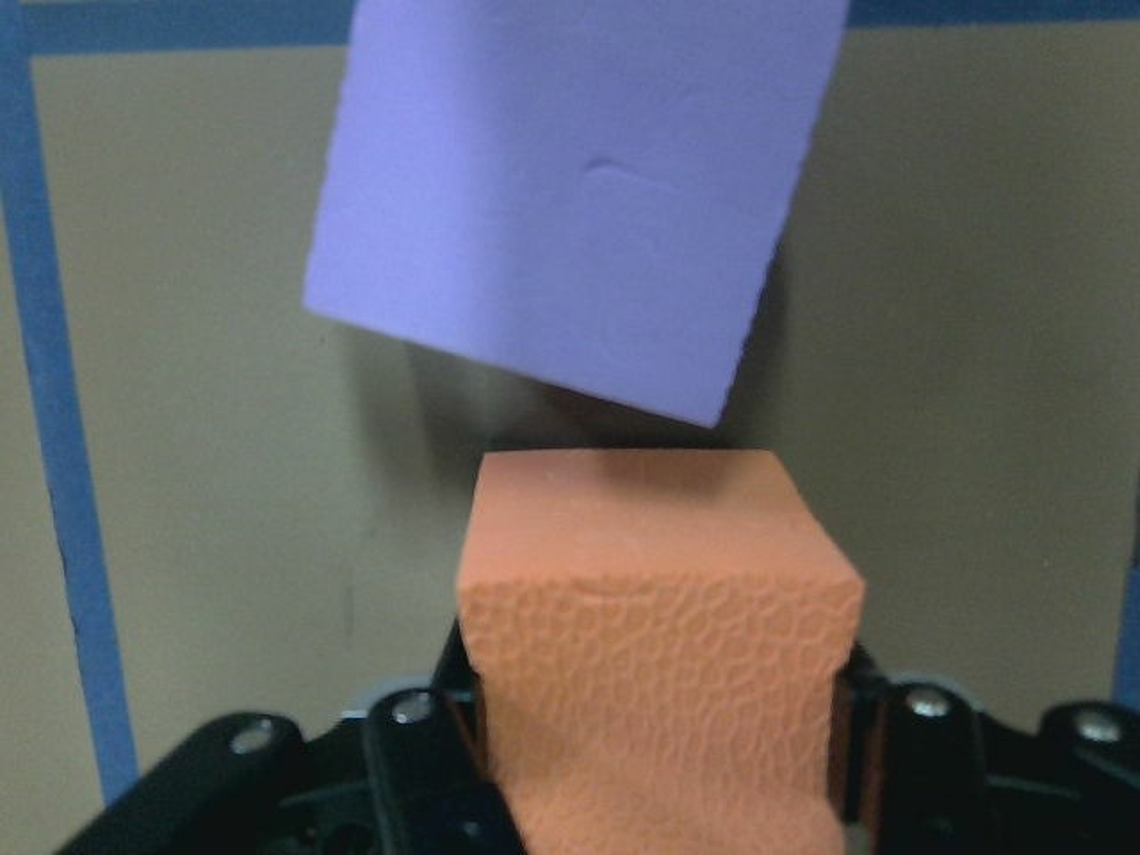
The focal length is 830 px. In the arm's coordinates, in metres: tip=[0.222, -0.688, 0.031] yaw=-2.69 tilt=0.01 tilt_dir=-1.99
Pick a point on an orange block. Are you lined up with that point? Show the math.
Orange block: pixel (659, 601)
Spot straight below the gripper: (644, 627)
Offset right in the image: about 0.000 m
Offset up in the image: about 0.020 m
Image right, in the arm's axes = (cos(yaw), sin(yaw)) = (cos(-2.69), sin(-2.69)) = (-0.900, -0.436)
Image up, in the arm's axes = (-sin(yaw), cos(yaw)) = (0.436, -0.900)
Move = offset right * image right + offset up * image up = 0.000 * (-0.900, -0.436) + 0.020 * (0.436, -0.900) = (0.009, -0.018) m
Goal = tip + move = (0.222, -0.688) + (0.009, -0.018) = (0.231, -0.706) m
Distance to move = sqrt(0.009^2 + (-0.018)^2) = 0.02012 m
Lined up (within 0.02 m)? 0.02012 >= 0.02, so no
